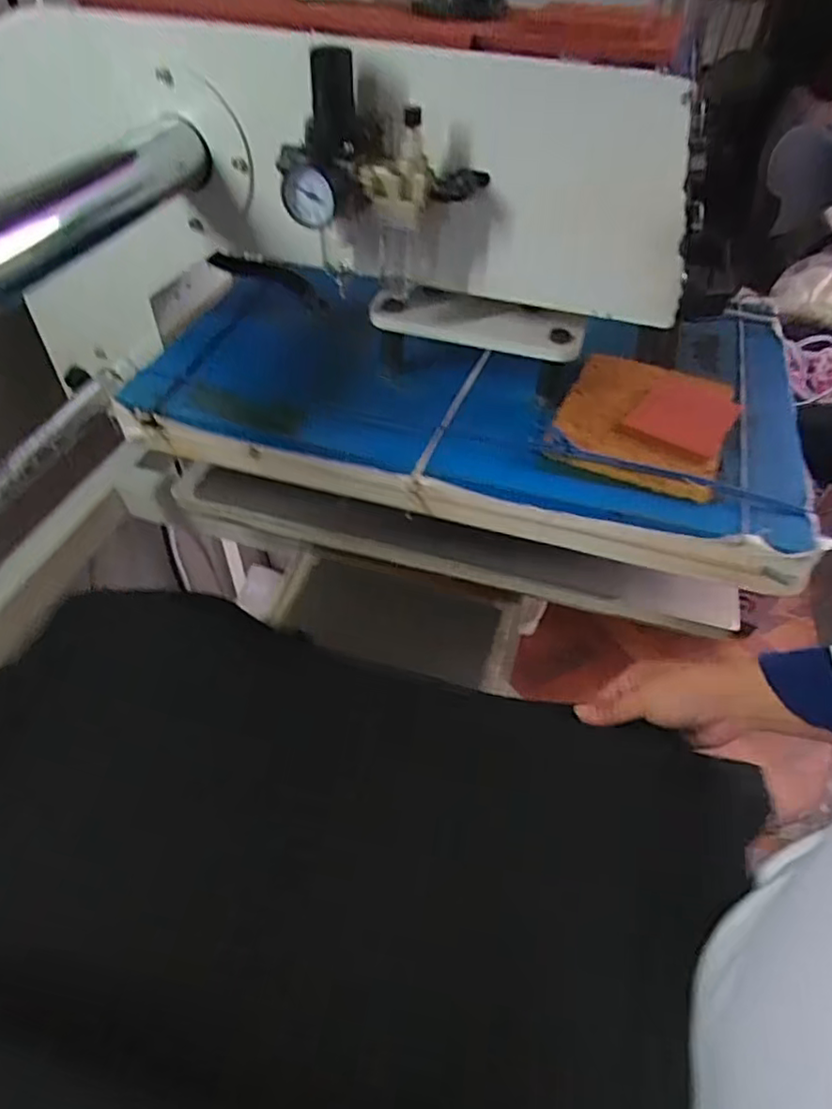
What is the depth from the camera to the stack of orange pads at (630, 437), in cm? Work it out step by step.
Edge pixels: (562, 399), (724, 449)
Actual size across the line of sight ~ 14.9 cm
Size in the image = sqrt((724 - 562)**2 + (449 - 399)**2) = 170 px
Focal length ~ 630 px
Depth = focal length * actual size / size in the image = 630 * 14.9 / 170 = 55.2 cm
